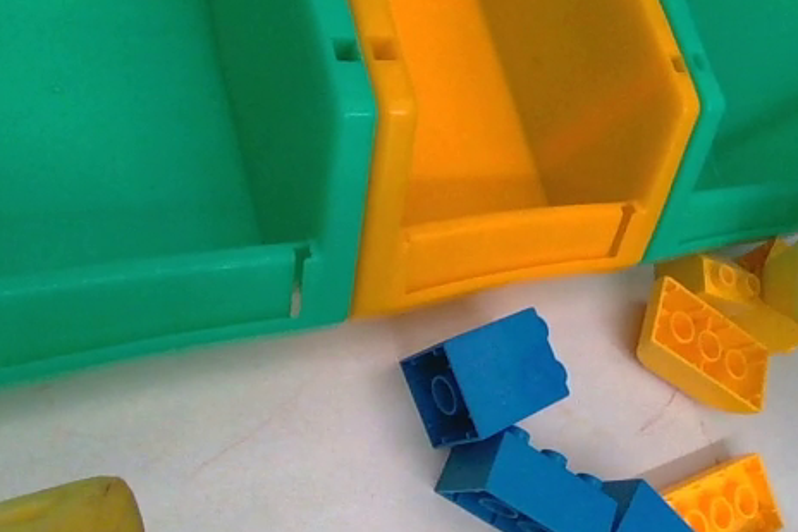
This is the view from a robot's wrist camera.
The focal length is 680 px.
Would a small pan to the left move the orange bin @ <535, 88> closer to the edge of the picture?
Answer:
yes
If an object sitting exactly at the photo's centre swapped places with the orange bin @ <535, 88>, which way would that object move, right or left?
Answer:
right
